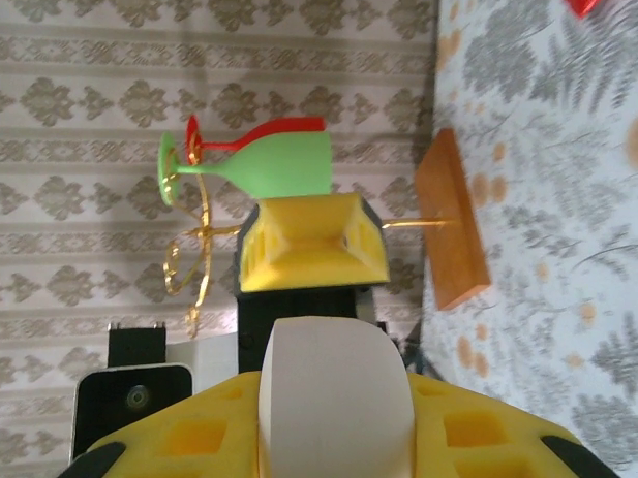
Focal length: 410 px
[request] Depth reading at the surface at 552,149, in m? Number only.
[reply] 0.335
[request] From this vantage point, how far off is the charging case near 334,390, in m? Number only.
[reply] 0.073
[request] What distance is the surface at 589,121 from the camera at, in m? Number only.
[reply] 0.295
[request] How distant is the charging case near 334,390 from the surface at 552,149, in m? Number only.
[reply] 0.342
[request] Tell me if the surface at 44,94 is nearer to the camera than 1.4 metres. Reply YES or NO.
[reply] YES.
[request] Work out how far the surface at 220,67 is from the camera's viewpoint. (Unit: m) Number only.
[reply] 0.612
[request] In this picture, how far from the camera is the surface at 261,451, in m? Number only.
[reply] 0.070
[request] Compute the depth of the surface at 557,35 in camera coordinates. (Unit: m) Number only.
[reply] 0.326
